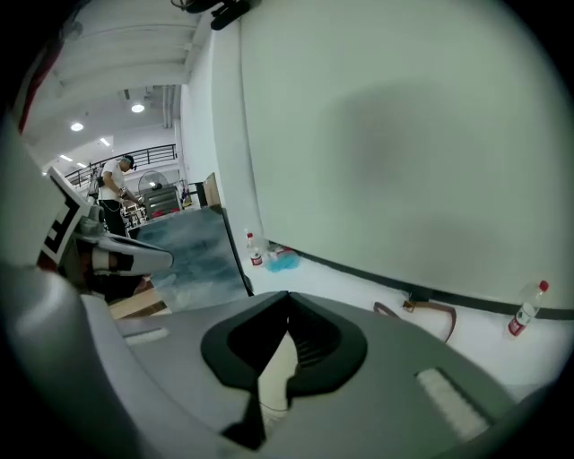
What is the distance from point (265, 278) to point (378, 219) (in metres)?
0.609

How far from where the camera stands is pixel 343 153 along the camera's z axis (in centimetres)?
39.2

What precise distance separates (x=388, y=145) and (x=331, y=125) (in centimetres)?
19.9

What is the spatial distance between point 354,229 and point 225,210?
2.296 ft

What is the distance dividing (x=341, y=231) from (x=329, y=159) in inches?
10.59

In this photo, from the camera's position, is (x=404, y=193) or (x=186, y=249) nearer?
(x=404, y=193)

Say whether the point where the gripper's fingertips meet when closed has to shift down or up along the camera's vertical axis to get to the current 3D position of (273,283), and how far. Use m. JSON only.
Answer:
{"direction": "down", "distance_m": 0.235}

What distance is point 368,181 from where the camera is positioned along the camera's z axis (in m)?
0.366

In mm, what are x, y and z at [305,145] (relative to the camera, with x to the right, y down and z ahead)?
(66, -320, 483)

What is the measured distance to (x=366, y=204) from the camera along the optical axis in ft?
1.292

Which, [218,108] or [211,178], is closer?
[218,108]

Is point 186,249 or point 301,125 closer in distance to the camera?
point 301,125

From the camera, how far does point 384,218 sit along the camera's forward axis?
0.364 m

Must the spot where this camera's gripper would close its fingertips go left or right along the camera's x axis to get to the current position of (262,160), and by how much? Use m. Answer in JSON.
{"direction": "left", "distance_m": 0.139}

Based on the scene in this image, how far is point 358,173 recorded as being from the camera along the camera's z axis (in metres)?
0.381

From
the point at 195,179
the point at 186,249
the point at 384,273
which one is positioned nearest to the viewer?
the point at 384,273

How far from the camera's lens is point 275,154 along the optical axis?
24.27 inches

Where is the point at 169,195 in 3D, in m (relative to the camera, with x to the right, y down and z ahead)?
(-1.686, -0.443, 1.526)

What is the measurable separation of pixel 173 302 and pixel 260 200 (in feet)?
2.690

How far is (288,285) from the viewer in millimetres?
628

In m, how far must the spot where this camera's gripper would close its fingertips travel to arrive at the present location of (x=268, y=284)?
0.611

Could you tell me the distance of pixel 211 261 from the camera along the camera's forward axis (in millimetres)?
730

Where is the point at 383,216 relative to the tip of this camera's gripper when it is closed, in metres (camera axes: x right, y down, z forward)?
(0.296, -0.086, 0.258)

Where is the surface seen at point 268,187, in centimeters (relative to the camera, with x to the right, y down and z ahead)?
(-11.2, -22.2, 74.2)

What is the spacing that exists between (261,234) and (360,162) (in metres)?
0.740

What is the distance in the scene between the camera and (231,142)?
0.699 meters

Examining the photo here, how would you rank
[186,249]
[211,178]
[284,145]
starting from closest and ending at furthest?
[284,145] < [186,249] < [211,178]
